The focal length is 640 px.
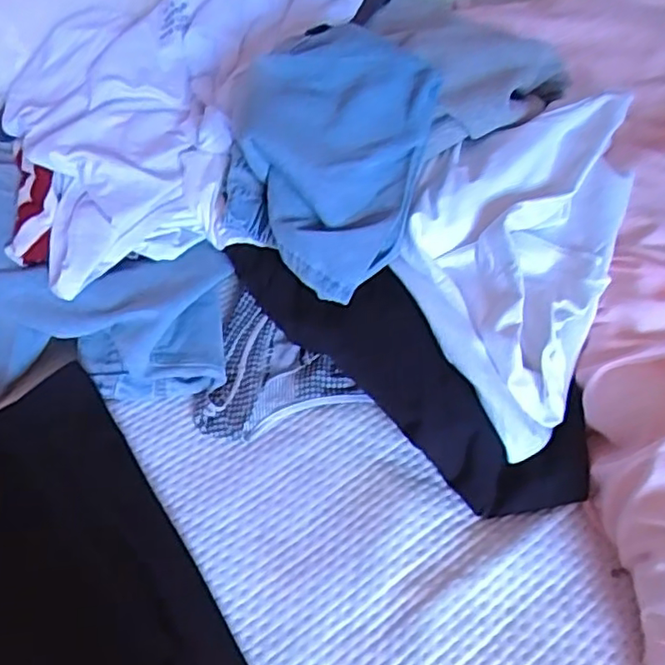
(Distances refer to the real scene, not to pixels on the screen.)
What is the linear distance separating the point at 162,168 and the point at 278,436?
0.963 feet

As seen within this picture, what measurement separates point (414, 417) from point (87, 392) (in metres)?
0.297

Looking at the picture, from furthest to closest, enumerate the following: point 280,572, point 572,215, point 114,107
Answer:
point 114,107, point 572,215, point 280,572

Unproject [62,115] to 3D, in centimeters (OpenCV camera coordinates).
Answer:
(-27.4, -22.1, 65.5)

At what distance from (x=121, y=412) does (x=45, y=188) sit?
23.5 cm

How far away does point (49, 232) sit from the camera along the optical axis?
0.611 meters

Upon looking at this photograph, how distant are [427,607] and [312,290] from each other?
0.868ft

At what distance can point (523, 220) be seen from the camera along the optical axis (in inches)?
21.75

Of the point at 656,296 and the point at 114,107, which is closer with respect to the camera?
the point at 656,296

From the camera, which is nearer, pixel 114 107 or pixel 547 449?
pixel 547 449

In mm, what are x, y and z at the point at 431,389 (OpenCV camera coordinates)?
(78, 45, 509)

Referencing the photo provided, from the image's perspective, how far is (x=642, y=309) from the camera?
1.691 feet

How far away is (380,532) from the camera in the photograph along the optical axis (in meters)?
0.511

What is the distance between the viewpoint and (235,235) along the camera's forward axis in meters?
0.611

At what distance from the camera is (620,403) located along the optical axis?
1.638 feet

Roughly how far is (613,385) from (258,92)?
0.406 metres

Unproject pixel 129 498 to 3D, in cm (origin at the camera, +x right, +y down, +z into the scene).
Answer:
(-16.8, 13.8, 53.4)

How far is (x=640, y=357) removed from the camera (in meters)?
0.500

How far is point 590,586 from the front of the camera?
19.30 inches

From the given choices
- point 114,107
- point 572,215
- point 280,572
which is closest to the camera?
point 280,572

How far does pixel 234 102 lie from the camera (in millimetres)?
635

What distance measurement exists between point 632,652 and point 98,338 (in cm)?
50.6
